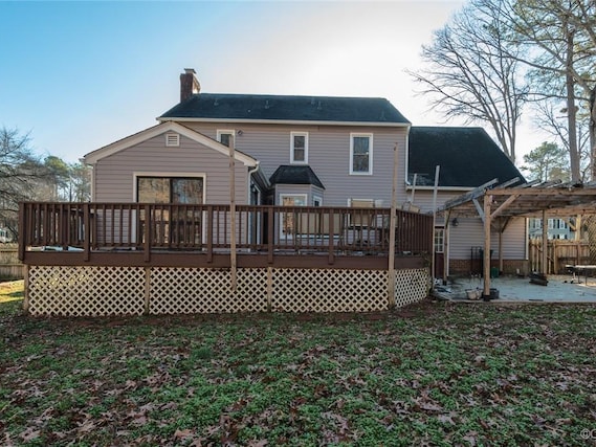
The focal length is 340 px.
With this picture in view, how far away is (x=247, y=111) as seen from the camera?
1428cm

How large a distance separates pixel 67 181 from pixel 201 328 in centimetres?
3466

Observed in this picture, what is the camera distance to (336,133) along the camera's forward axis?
13712 mm

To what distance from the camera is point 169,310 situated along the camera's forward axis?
23.6 ft

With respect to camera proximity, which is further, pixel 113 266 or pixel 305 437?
pixel 113 266

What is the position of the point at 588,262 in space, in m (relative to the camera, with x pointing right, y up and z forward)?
(12.95, -1.73, 14.52)

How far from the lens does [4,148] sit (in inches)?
975

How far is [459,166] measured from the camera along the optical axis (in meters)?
14.7

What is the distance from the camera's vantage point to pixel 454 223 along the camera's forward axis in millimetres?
14089

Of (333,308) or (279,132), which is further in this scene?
(279,132)

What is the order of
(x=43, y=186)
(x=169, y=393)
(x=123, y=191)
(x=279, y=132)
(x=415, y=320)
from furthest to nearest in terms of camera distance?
(x=43, y=186) → (x=279, y=132) → (x=123, y=191) → (x=415, y=320) → (x=169, y=393)

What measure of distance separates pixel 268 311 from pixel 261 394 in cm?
375

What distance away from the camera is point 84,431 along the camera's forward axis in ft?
9.75

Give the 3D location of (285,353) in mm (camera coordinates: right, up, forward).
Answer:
(-168, -1790, 4655)

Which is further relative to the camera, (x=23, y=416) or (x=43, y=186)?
(x=43, y=186)

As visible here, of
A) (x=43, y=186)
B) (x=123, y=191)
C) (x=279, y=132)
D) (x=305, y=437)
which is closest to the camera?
(x=305, y=437)

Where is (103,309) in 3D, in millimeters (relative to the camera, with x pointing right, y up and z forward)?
(-4041, -1785, 7172)

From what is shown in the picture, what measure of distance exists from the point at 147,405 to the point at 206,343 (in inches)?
70.9

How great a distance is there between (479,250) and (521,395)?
1185 cm

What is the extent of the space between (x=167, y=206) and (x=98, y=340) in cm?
285

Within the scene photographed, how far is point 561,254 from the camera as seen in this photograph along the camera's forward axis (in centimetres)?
1488

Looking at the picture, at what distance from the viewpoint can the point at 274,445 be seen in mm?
2686

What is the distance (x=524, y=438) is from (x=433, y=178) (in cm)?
1280
